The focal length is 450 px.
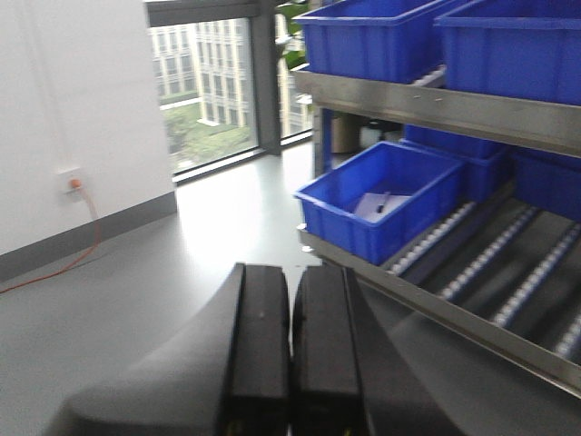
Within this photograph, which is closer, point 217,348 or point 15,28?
point 217,348

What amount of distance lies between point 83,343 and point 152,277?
13.62 inches

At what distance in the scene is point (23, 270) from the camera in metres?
1.77

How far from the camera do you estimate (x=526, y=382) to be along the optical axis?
1.19m

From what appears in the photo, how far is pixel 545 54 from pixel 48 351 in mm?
1643

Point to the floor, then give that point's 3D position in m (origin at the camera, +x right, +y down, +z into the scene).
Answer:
(210, 246), at (-0.301, 0.208, 1.938)

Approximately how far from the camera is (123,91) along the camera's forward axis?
1.81m

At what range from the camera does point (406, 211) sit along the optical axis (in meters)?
1.27

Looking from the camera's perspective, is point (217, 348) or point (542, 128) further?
point (542, 128)

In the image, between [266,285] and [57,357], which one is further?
[57,357]

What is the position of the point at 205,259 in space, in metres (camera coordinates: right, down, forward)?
(-0.309, 0.254, 1.872)

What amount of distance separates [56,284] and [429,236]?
139.0 cm

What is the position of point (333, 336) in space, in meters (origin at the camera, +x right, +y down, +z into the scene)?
(0.010, 0.027, 0.086)

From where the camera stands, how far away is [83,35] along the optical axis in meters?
1.69

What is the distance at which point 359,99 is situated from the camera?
1.15 m

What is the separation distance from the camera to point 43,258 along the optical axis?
1.80 m

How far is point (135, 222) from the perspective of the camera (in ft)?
6.54

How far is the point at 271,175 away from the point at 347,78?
4.199ft
